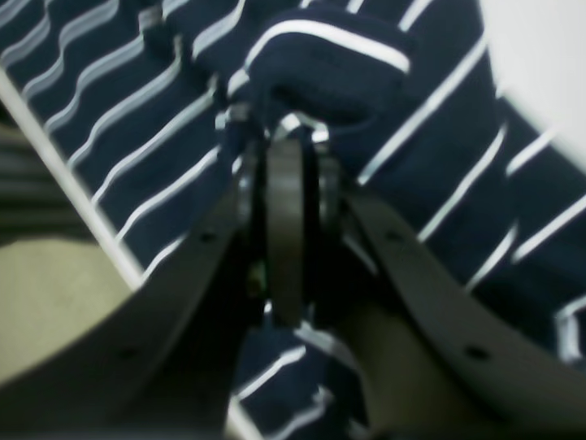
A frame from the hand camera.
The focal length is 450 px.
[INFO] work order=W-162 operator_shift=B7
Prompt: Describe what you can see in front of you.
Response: A dark, striped piece of fabric fills most of the view, with a raised fold near the top. My gripper's dark fingers are blurred in front of it. A pale surface shows at the upper right, and a blurry yellowish-green area is at the lower left.

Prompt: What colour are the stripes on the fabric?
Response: The stripes are white.

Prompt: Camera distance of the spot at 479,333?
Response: 6.3cm.

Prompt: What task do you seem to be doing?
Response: Handling fabric, perhaps folding it

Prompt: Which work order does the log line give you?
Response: W-162

